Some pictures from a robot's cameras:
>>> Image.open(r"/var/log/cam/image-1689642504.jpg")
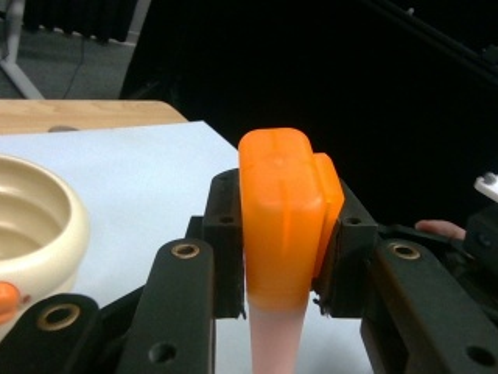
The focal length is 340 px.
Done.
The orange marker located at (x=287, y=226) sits 7.6 centimeters from the camera.
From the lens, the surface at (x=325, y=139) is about 116.9 centimeters away.
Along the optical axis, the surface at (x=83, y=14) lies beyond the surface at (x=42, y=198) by 186.8 centimeters.
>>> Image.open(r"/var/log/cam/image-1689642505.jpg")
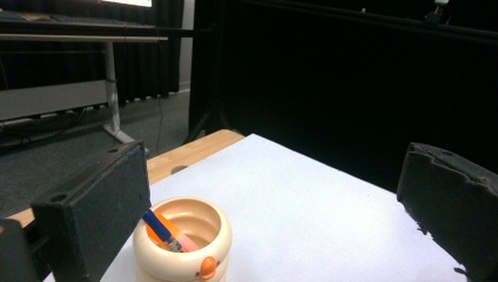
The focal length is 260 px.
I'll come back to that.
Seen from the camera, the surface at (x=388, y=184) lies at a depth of 115.4 centimeters.
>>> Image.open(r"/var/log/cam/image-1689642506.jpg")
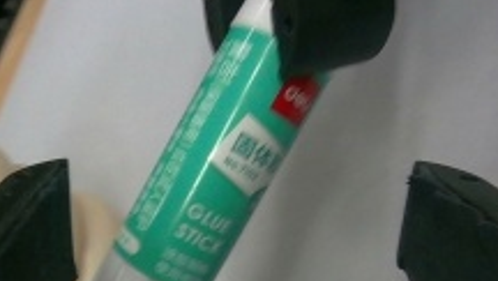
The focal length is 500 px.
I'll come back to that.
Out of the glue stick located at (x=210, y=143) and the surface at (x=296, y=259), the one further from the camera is the surface at (x=296, y=259).
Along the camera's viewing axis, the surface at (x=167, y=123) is 28.5 centimeters out.
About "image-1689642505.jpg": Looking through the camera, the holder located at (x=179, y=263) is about 23.4 centimeters away.
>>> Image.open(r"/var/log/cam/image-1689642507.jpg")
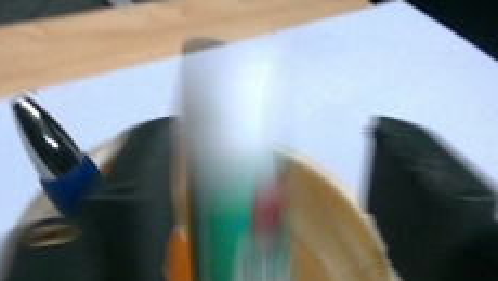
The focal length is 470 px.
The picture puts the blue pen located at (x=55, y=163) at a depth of 8.2 centimeters.
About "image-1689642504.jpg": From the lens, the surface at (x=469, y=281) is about 19.5 centimeters away.
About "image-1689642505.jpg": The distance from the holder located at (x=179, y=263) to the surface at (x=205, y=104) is 146.2 centimeters.
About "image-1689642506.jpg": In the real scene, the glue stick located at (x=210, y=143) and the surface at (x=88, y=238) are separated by 14.5 centimeters, point to point.
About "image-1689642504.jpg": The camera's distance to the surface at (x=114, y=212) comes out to 34.6 centimeters.
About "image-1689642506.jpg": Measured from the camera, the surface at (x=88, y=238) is 22.6 centimeters away.
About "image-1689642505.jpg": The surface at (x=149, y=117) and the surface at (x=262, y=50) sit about 120.6 centimeters from each other.
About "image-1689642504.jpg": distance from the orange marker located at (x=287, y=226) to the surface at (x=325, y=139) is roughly 113.6 centimeters
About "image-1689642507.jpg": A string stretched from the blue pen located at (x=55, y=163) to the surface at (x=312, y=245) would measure 8.7 centimeters.
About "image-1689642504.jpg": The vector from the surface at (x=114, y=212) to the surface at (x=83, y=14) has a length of 224.8 centimeters.
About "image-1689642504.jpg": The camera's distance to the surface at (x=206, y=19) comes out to 136.2 centimeters.
